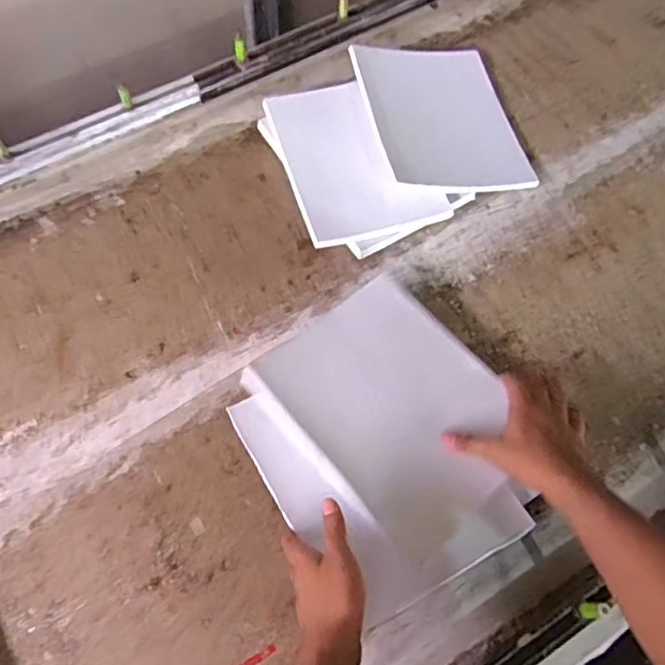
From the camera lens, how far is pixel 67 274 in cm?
75.2

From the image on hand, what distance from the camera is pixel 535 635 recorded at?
1.873ft

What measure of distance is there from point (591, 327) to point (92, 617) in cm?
66.5

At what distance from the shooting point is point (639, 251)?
2.608 feet

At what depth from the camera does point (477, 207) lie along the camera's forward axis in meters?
0.823

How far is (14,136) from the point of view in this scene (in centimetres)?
108.4

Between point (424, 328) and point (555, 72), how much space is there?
0.523 m

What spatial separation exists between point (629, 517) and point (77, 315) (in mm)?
642

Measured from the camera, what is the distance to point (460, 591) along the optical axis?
61.8 centimetres

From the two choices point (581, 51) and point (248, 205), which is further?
point (581, 51)

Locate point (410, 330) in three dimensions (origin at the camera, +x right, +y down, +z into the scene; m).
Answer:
(0.090, -0.003, 0.687)

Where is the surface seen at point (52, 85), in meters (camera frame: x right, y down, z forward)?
(-0.521, -0.459, 1.071)

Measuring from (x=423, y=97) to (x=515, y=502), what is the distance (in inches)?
22.41

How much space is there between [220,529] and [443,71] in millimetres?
715

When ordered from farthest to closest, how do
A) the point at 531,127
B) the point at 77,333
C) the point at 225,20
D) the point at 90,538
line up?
the point at 225,20, the point at 531,127, the point at 77,333, the point at 90,538

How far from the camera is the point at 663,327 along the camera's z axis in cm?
76.3

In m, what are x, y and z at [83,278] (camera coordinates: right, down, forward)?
(-0.325, -0.071, 0.752)

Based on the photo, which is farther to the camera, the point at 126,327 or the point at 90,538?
the point at 126,327

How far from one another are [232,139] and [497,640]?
721 millimetres

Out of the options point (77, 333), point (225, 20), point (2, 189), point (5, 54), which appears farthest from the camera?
point (225, 20)

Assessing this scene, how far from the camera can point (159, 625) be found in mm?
598

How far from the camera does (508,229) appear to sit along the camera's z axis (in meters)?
0.809

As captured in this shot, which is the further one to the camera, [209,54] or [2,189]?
[209,54]
